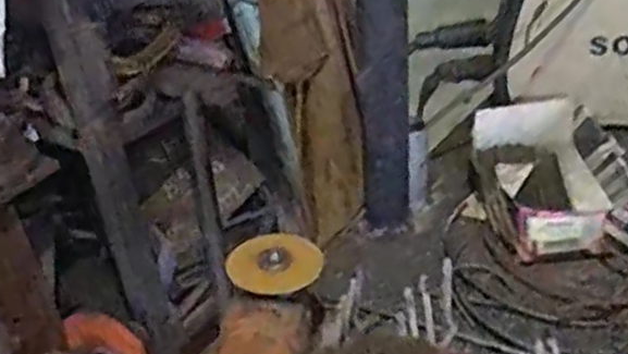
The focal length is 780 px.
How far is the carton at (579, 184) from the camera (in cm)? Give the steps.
Opposite edges: (513, 104), (563, 252)
Actual span: about 17.6 cm
Span in the image = sqrt((563 - 513)^2 + (252 - 104)^2) = 156 px
Distance = focal length * actual span / span in the image = 780 * 17.6 / 156 = 88.0 cm
